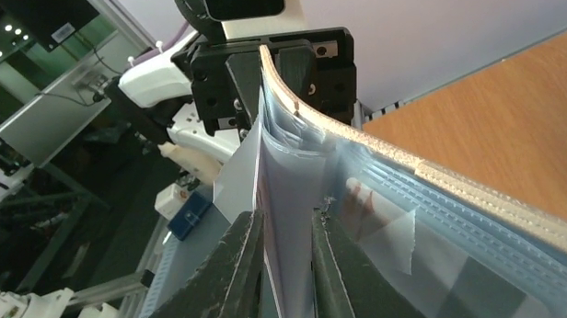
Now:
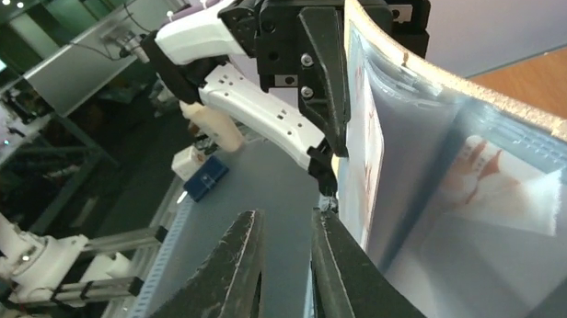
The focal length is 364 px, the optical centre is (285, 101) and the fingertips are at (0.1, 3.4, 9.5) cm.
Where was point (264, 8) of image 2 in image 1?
[194, 59]
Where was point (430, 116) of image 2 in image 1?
[310, 165]
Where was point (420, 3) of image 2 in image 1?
[344, 38]
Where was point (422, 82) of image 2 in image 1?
[309, 129]
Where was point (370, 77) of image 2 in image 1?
[262, 131]
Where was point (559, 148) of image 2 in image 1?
[416, 187]
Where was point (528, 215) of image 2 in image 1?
[394, 255]
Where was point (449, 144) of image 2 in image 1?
[337, 186]
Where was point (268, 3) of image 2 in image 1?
[198, 53]
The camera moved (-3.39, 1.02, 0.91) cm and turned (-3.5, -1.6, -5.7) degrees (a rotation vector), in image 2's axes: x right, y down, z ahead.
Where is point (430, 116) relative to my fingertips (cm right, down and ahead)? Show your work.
Same point in image 1: (310, 165)
Lens distortion: small
Corrected for the turn = (310, 165) rotated by (3.5, 1.6, 5.7) degrees = (315, 145)
Shift in x = 315 − 430 = -115 px
Pixels from centre = 315 − 285 = 30 px
Depth = (focal length × move right − pixels from centre × move ahead) / shift = (364 × (-3.39) − 30 × 0.91) / (-115) = (-1233.96 − 27.3) / (-115) = -1261.26 / (-115) = 11.0 cm
Right of the camera = (x − centre x) × depth / focal length = (430 − 285) × 11.0 / 364 = 4.4 cm
Down from the camera = (y − centre y) × depth / focal length = (116 − 101) × 11.0 / 364 = 0.5 cm
From the fingertips = (right, down, depth) − fingertips = (4.4, 0.5, 11.0) − (0.1, 3.4, 9.5) = (4.3, -2.9, 1.5) cm
If I closed now, would that point be between the fingertips? no
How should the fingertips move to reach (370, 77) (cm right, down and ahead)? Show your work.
Same point in image 1: (262, 131)
Lens distortion: small
Corrected for the turn = (262, 131) rotated by (3.5, 1.6, 5.7) degrees = (270, 107)
Shift in x = 270 − 370 = -100 px
Pixels from centre = 270 − 285 = -15 px
Depth = (focal length × move right − pixels from centre × move ahead) / shift = (364 × (-3.39) − (-15) × 0.91) / (-100) = (-1233.96 − (-13.65)) / (-100) = -1220.31 / (-100) = 12.2 cm
Right of the camera = (x − centre x) × depth / focal length = (370 − 285) × 12.2 / 364 = 2.8 cm
Down from the camera = (y − centre y) × depth / focal length = (77 − 101) × 12.2 / 364 = -0.8 cm
From the fingertips = (right, down, depth) − fingertips = (2.8, -0.8, 12.2) − (0.1, 3.4, 9.5) = (2.7, -4.2, 2.7) cm
If I closed now, would that point be between the fingertips? no
